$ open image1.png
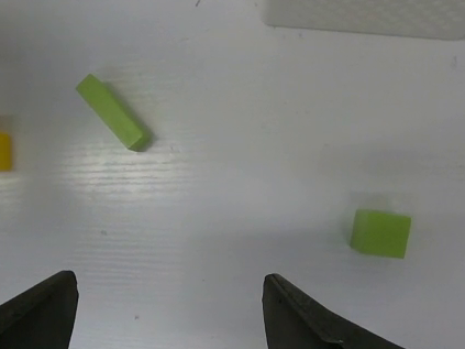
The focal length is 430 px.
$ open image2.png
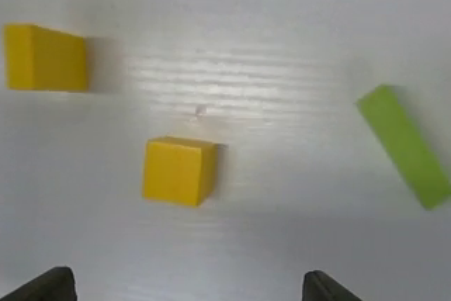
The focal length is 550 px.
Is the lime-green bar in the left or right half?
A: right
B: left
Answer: A
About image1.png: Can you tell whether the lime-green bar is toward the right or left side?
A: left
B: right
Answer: A
